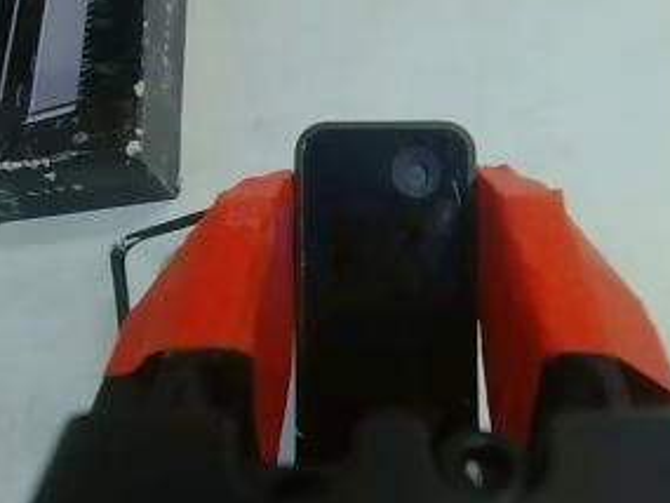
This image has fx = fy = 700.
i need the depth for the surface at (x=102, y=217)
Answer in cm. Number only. 19.1
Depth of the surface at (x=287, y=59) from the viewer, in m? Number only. 0.202
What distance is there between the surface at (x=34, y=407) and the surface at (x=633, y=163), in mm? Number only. 157
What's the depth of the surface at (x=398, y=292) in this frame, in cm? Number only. 10.8
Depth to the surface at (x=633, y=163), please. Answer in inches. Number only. 6.7
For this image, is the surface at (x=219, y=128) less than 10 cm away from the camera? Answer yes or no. no
